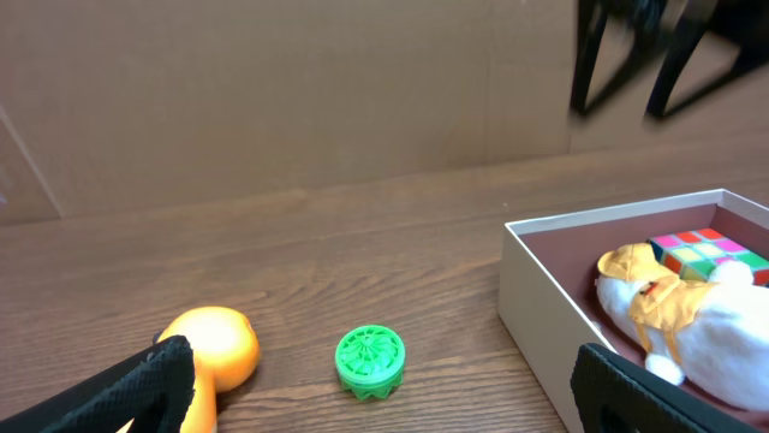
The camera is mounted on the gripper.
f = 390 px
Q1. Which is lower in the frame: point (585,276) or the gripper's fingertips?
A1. The gripper's fingertips are lower in the frame.

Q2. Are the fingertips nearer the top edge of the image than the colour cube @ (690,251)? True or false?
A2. False.

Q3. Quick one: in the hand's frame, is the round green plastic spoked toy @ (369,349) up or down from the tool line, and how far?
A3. It's 14 cm down.

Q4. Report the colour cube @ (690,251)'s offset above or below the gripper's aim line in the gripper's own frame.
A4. It's 8 cm down.

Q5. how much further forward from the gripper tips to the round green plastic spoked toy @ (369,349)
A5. Still 14 cm.

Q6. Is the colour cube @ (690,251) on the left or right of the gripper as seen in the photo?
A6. Right for the colour cube @ (690,251).

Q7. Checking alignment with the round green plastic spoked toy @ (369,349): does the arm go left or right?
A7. Left.

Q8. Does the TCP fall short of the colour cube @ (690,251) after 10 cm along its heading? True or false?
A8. true

